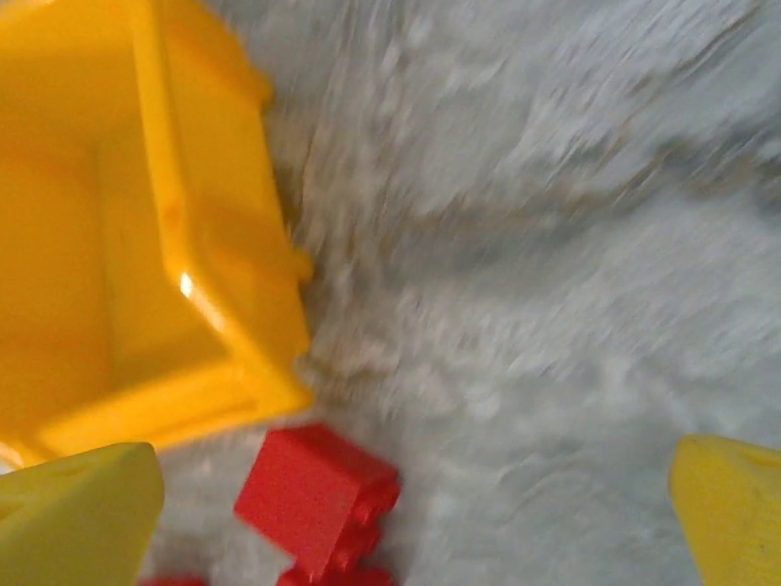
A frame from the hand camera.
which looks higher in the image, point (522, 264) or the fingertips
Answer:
Point (522, 264) is higher in the image.
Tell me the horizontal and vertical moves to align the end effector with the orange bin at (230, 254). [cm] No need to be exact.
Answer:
6 centimetres to the left and 0 centimetres up in the gripper's own frame.
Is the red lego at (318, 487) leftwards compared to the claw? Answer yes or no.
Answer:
yes
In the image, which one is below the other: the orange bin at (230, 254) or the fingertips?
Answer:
The fingertips appear below the orange bin at (230, 254) in the image.
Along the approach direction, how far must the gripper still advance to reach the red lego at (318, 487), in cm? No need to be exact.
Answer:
The red lego at (318, 487) is 5 centimetres ahead.
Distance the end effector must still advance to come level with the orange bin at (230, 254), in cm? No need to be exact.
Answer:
9 centimetres more.
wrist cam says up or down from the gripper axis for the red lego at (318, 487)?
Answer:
Shift down.
